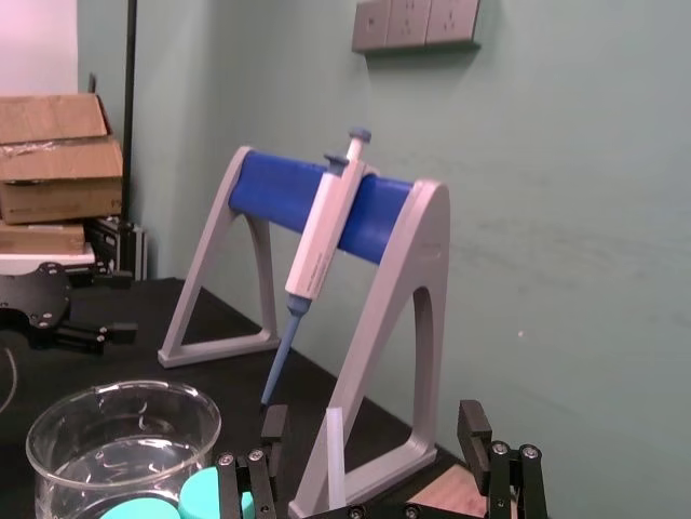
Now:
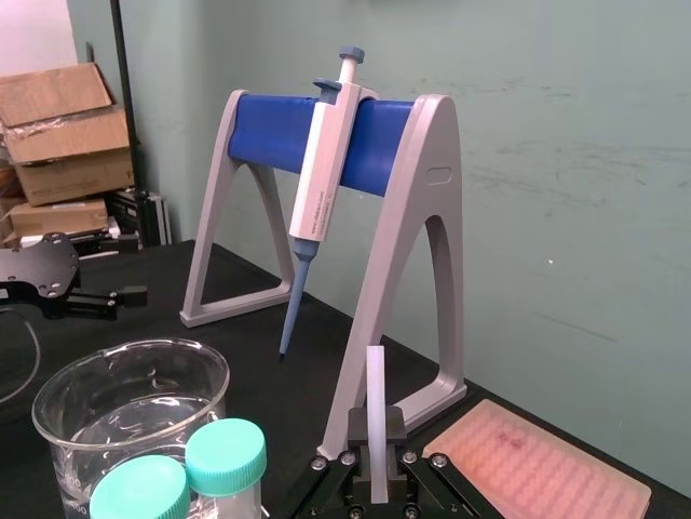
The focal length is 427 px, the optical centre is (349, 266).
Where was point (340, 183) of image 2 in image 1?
[338, 246]
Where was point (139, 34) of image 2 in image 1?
[146, 73]
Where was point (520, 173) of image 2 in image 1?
[497, 248]
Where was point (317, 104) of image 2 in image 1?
[325, 174]
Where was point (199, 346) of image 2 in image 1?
[194, 393]
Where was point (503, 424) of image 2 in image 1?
[472, 491]
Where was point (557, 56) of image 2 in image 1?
[536, 148]
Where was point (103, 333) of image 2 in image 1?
[77, 365]
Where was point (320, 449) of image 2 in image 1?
[292, 504]
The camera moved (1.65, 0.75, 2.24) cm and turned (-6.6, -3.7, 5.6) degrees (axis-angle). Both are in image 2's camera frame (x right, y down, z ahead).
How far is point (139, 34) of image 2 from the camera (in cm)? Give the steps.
In image 1: (146, 73)
Lens distortion: small
Corrected for the turn = (146, 73) rotated by (6.6, 3.7, -5.6) degrees = (148, 38)
Disparity in x = 148 - 139 = 9 px, too small to triangulate
Depth ~ 150.2 cm
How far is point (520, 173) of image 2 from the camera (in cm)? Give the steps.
In image 1: (497, 248)
Lens distortion: small
Corrected for the turn = (497, 248) rotated by (6.6, 3.7, -5.6) degrees = (526, 181)
Disparity in y = 181 - 173 = 8 px, too small to triangulate
Depth ~ 63.5 cm
